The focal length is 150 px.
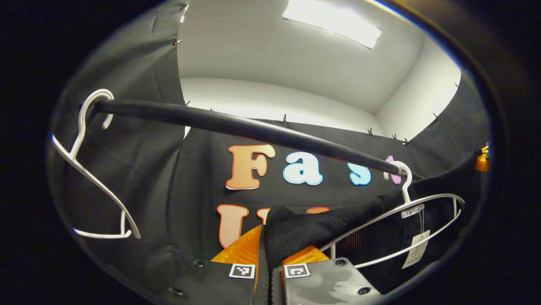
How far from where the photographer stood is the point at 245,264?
0.195 ft

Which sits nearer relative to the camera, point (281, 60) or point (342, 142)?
point (342, 142)

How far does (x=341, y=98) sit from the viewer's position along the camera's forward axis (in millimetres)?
1867

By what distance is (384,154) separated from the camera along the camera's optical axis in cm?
85.8

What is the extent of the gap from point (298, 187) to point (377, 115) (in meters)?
2.142

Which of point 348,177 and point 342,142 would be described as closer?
point 348,177

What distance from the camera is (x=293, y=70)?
167.0cm

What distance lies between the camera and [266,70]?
1691 mm

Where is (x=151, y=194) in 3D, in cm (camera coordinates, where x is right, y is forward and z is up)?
(-57.7, 50.2, -22.6)

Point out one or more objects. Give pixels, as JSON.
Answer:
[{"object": "black garment", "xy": [297, 228]}, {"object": "rail", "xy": [252, 127]}]

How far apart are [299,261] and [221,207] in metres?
0.724

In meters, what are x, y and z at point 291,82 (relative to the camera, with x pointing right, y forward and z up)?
(0.285, 1.812, 1.104)

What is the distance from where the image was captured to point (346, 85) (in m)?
1.706

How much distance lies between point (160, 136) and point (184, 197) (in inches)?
15.60

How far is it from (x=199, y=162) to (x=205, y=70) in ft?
5.774

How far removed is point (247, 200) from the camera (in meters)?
0.712

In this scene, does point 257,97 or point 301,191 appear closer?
point 301,191

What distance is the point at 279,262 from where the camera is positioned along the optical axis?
65mm
